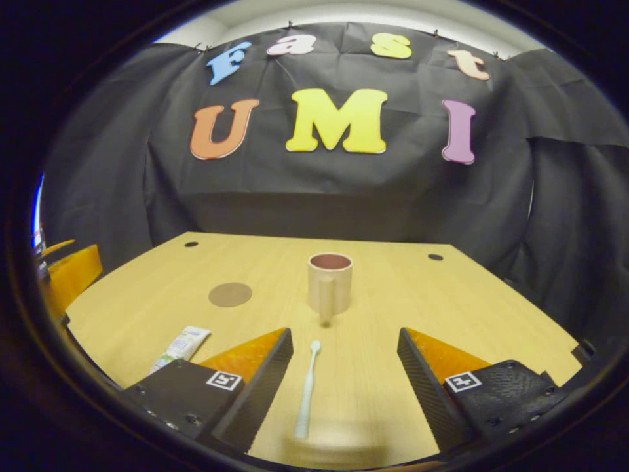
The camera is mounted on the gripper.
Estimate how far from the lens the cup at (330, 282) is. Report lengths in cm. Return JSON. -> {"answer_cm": 29.4}
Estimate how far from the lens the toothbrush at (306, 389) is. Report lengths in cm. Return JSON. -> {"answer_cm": 18.3}
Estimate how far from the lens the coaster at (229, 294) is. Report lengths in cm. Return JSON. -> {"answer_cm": 36.3}
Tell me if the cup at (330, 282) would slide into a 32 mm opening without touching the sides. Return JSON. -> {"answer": false}
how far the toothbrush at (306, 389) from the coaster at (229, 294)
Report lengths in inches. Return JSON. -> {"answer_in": 10.7}
